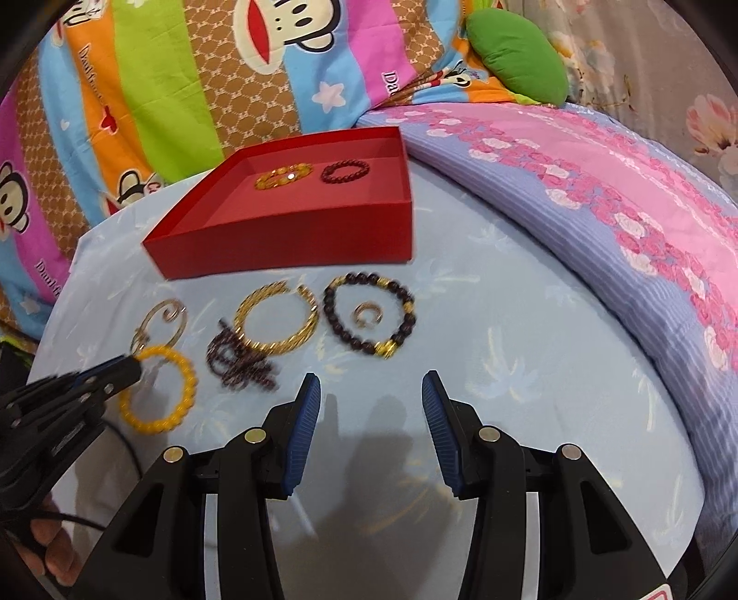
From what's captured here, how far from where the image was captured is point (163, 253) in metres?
0.200

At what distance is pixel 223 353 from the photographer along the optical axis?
17.1 centimetres

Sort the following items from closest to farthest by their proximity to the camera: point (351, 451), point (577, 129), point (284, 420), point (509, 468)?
point (509, 468) < point (284, 420) < point (351, 451) < point (577, 129)

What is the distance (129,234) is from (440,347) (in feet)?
1.666

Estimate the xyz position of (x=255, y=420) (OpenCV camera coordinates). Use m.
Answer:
(-0.063, 0.061, 0.140)

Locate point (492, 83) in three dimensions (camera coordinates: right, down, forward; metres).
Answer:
(0.305, -0.565, 0.496)

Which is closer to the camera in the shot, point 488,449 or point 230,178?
point 488,449

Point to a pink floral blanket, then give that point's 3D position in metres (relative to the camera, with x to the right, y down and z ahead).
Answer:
[600,193], at (0.243, -0.124, 0.210)

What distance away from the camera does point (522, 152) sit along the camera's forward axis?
276 millimetres

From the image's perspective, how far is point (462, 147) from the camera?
282 mm

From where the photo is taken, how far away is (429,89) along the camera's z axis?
17.87 inches

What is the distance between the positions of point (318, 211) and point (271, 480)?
15.7cm

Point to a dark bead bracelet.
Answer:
[369,318]

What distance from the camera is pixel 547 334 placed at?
0.509 feet

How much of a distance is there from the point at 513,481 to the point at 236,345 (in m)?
0.168

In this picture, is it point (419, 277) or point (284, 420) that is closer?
point (284, 420)

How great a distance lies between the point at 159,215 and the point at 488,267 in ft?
1.565

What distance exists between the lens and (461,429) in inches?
3.16

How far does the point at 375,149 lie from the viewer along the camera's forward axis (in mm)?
351
